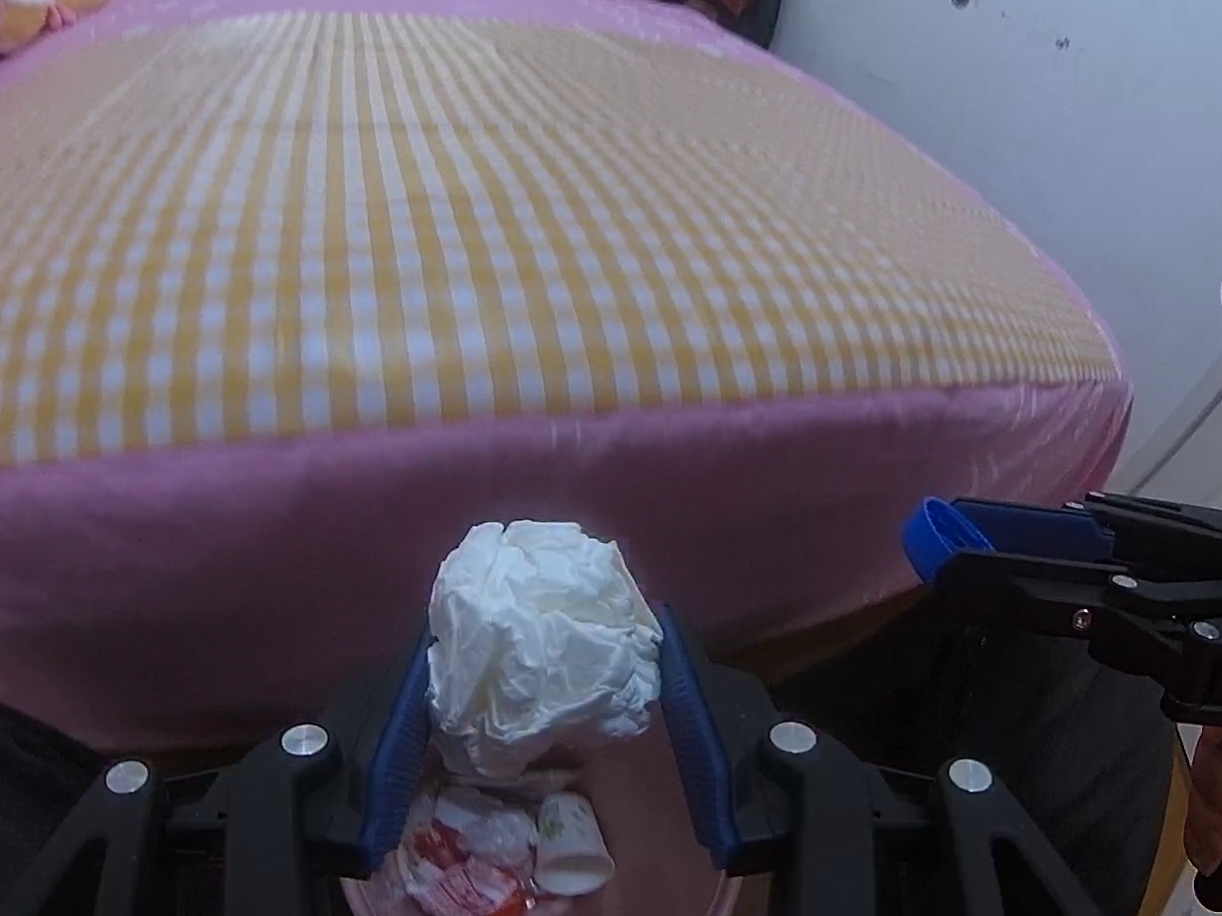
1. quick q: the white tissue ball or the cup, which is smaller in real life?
The white tissue ball
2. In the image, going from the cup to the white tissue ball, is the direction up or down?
Up
